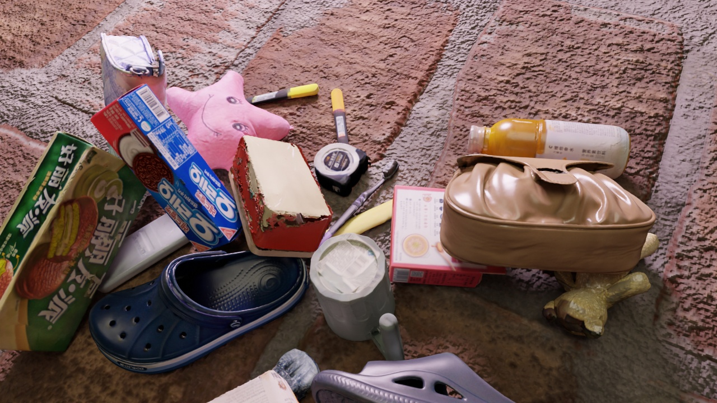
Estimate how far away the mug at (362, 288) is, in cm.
54.6
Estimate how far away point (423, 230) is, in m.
0.586
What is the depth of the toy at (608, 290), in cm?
55.3
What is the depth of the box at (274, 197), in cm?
62.5
